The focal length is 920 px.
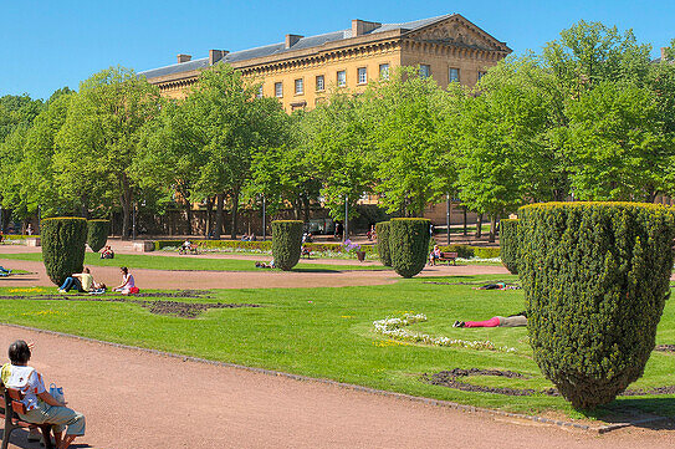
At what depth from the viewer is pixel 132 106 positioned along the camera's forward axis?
74.5 meters

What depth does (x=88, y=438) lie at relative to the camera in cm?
926

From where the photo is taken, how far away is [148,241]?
60550 mm

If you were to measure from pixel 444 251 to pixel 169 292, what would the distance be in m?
23.1

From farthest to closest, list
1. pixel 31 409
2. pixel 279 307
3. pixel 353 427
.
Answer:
pixel 279 307, pixel 353 427, pixel 31 409

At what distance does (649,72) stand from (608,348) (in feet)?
208

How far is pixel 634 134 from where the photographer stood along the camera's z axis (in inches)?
2205

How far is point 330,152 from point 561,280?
57.8 metres

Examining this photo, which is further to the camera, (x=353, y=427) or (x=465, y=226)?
(x=465, y=226)

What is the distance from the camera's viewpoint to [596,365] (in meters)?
10.3

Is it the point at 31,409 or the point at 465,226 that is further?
the point at 465,226

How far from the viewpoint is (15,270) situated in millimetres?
34451

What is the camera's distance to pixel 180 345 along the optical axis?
15.6 m

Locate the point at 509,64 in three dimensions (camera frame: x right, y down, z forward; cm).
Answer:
(1288, -1226, 7156)

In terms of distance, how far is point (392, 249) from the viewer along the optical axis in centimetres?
3552

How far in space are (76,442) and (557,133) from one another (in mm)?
51221

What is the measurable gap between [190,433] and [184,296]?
1589 centimetres

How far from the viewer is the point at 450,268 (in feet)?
135

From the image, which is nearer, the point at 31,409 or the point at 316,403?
the point at 31,409

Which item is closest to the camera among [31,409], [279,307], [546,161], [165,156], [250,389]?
[31,409]

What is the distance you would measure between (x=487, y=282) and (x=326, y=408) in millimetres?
21064

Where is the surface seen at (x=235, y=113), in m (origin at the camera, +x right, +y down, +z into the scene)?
(-8.00, -8.69, 71.49)

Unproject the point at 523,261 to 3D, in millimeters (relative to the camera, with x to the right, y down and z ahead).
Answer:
(2048, 397, 10753)
